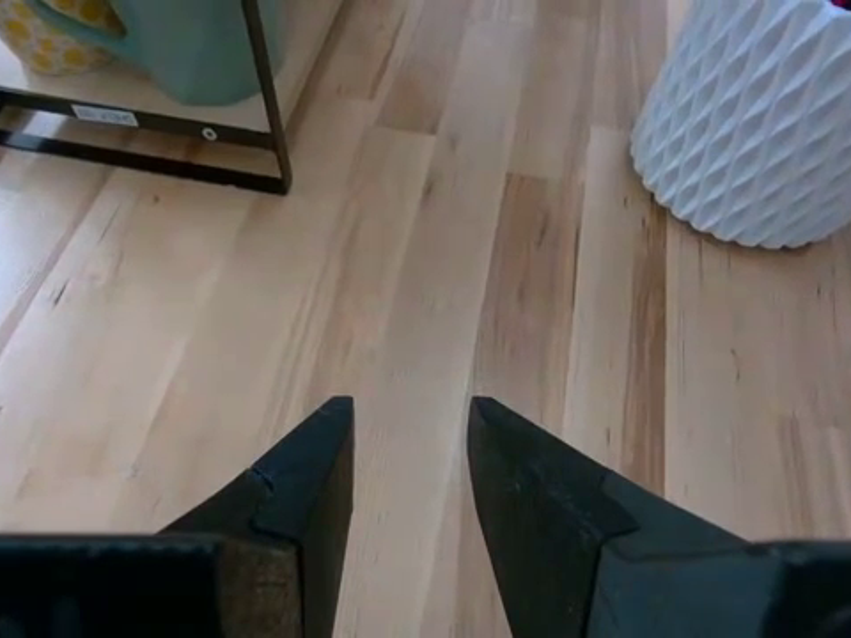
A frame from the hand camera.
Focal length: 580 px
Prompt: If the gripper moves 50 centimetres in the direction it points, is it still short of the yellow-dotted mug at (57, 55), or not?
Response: no

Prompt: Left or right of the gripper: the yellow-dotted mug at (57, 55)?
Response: For the yellow-dotted mug at (57, 55), it's left.

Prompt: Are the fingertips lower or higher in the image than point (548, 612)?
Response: In the image, the fingertips appear higher than point (548, 612).

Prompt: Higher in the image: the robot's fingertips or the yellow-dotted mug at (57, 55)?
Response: The yellow-dotted mug at (57, 55) is higher in the image.

